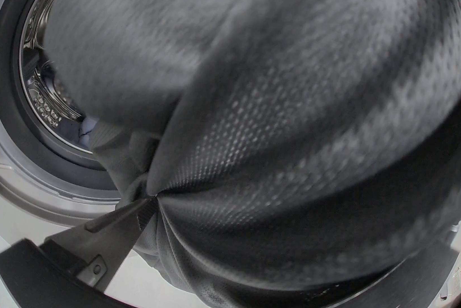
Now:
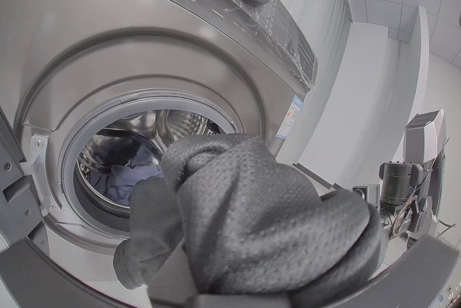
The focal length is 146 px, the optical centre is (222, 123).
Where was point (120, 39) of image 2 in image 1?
out of view
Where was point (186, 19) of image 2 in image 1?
out of view
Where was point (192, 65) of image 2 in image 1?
out of view
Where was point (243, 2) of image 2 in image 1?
out of view
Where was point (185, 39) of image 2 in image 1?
out of view
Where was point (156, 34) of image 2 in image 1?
out of view
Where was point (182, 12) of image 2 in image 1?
out of view
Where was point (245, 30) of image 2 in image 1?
out of view
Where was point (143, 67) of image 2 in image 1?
out of view
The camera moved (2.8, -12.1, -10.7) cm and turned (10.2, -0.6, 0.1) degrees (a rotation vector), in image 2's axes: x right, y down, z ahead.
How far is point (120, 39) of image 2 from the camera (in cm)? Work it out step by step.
In image 1: out of view, so can't triangulate
Estimated depth ≈ 11.8 cm
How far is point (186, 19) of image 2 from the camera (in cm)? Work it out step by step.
In image 1: out of view, so can't triangulate
Estimated depth ≈ 13.6 cm
